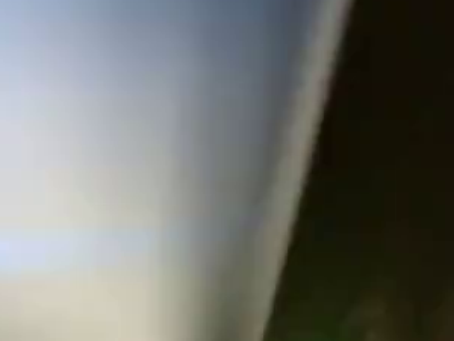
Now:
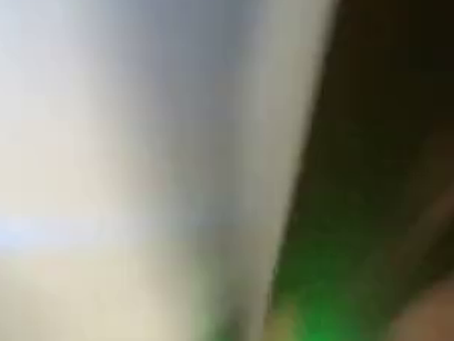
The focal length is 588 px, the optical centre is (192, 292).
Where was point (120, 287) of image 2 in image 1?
out of view
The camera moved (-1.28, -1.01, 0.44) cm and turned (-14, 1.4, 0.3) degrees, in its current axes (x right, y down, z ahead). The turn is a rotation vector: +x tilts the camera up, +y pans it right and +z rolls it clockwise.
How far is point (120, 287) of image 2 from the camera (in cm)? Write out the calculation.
Match in image 1: out of view, so can't triangulate
Estimated depth ≈ 12.6 cm
